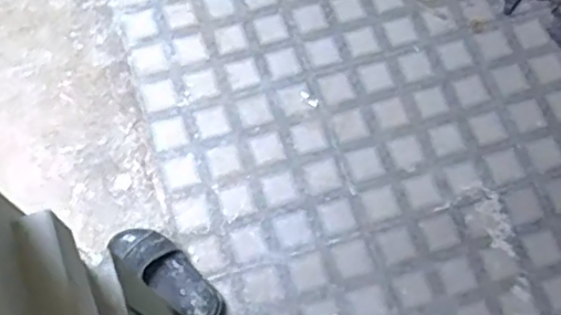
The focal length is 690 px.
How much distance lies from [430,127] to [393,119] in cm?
9.2

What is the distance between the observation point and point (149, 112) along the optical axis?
1.608 meters

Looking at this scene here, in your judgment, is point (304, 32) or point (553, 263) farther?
point (304, 32)

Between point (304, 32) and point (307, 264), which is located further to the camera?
point (304, 32)

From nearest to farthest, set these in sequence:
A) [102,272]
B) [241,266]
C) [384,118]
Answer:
[102,272]
[241,266]
[384,118]

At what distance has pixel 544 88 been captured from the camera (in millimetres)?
1650

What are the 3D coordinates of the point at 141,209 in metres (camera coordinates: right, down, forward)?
(-0.309, 0.116, 1.531)

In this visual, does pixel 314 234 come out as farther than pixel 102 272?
Yes

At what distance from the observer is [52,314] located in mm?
572

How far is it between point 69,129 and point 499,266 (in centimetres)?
101.7

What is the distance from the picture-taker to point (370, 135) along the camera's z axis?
1632mm

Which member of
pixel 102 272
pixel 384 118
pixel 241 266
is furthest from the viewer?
pixel 384 118

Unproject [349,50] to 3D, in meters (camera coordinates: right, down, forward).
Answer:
(0.171, -0.267, 1.719)

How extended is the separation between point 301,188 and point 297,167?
0.053 m

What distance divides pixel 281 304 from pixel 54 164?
0.603m

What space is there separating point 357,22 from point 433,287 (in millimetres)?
686

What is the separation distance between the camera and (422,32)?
170.1 cm

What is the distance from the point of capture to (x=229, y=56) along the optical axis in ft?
5.459

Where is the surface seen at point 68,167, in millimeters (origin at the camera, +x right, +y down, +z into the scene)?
(-479, 23, 1561)

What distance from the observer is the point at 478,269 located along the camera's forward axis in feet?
4.868

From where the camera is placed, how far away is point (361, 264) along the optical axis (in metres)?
1.485

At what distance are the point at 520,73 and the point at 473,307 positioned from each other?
584 mm

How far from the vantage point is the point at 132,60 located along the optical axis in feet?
5.423
